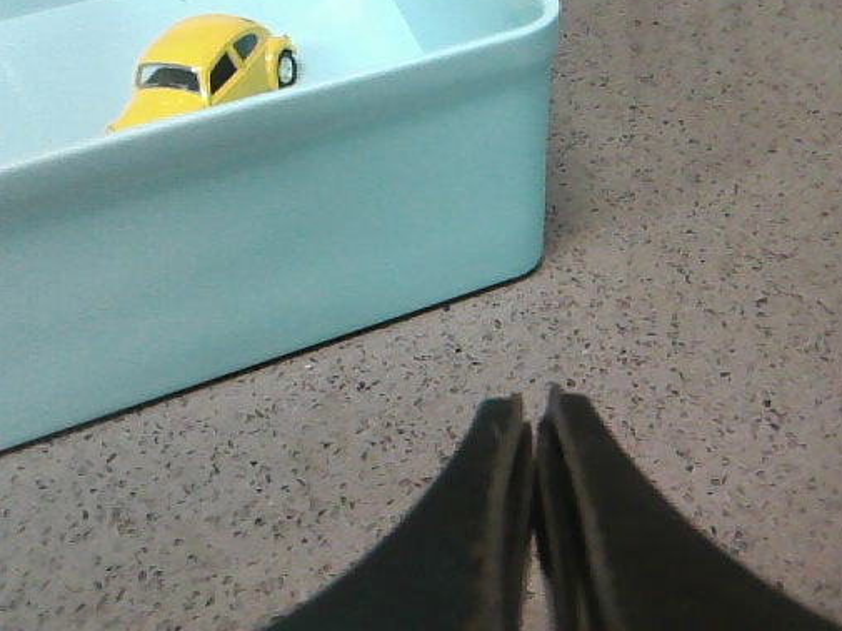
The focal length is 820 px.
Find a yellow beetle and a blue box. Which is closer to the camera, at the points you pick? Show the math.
Yellow beetle: at (200, 65), depth ≈ 33.6 cm
Blue box: at (332, 214), depth ≈ 23.8 cm
Depths: 23.8 < 33.6
Closer to the camera: blue box
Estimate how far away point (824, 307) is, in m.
0.278
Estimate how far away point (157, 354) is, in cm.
25.3
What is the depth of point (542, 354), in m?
0.273
